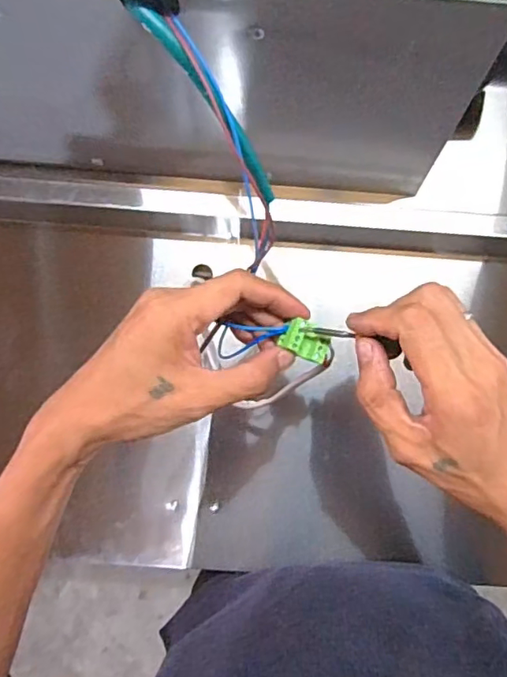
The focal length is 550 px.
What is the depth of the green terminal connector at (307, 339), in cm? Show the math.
Opposite edges: (284, 326), (331, 355)
Real size ≈ 3.5 cm
Size in the image = √((331 − 284)² + (355 − 326)²) = 55 px
Depth = focal length × real size / size in the image = 550 × 3.5 / 55 = 35.0 cm
